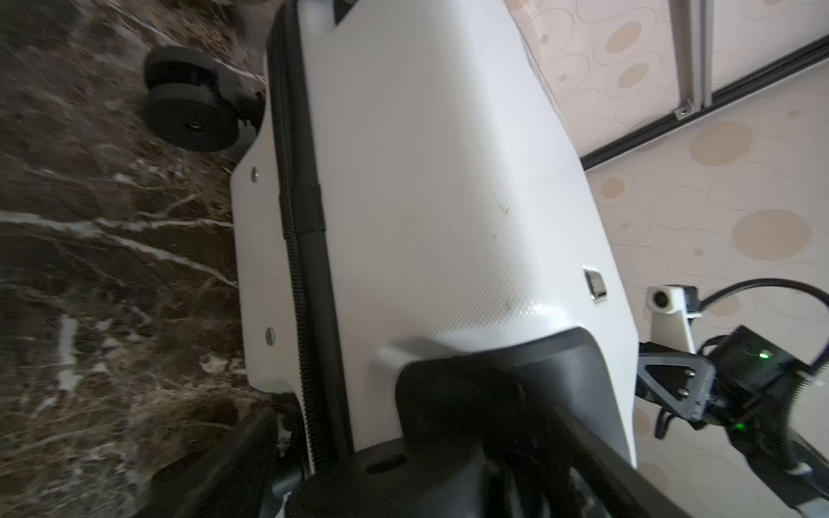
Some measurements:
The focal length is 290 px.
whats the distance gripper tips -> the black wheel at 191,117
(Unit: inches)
9.0
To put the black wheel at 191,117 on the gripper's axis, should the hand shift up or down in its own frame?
up
